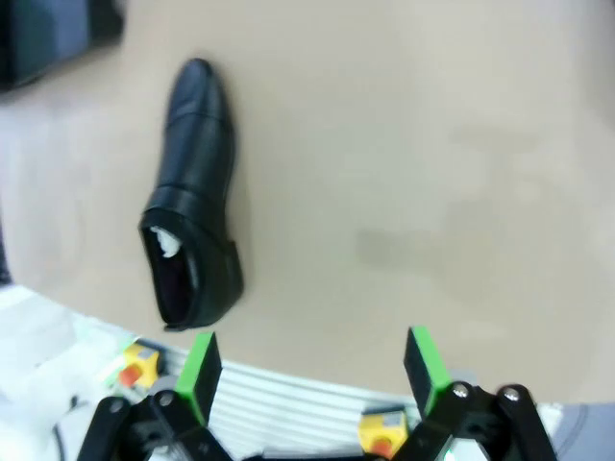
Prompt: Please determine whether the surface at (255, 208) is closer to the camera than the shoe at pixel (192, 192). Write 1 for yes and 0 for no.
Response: 0

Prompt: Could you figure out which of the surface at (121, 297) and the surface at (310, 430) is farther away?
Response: The surface at (310, 430) sits farther back.

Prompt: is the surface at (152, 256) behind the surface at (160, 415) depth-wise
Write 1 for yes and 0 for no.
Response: 1

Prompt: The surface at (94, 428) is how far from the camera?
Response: Looks like 0.074 m.

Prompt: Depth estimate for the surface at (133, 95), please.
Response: It's about 0.378 m away.

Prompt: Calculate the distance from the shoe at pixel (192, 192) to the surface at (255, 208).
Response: Just about 0.077 m.

